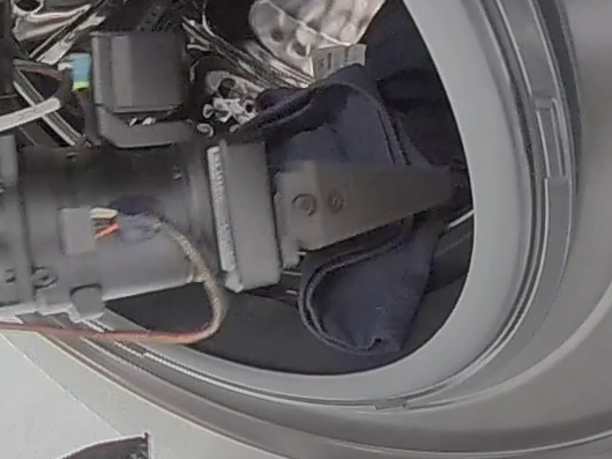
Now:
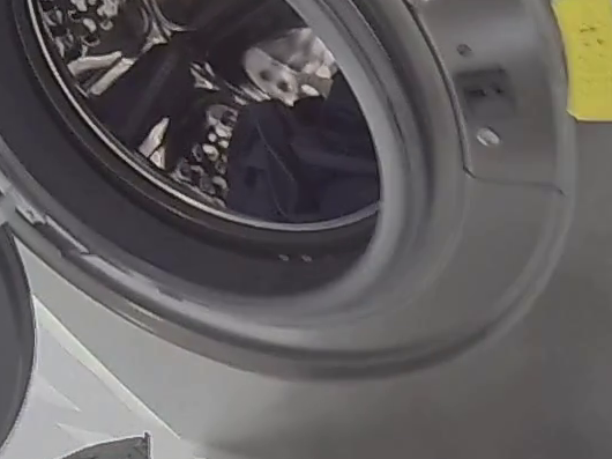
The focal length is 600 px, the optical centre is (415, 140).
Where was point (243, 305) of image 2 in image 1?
[229, 372]
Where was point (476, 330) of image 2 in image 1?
[588, 447]
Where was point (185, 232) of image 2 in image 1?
hidden
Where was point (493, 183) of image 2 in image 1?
out of view
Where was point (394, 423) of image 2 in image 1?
out of view
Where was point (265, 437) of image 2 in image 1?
out of view
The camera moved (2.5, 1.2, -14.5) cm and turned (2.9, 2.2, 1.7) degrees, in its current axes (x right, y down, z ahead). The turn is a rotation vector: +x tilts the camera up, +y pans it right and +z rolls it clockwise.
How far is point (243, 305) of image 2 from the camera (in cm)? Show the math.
In image 1: (229, 372)
Lens distortion: too large to triangulate
Estimated depth ≈ 40.9 cm
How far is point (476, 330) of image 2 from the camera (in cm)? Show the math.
In image 1: (588, 447)
Lens distortion: too large to triangulate
Estimated depth ≈ 35.0 cm
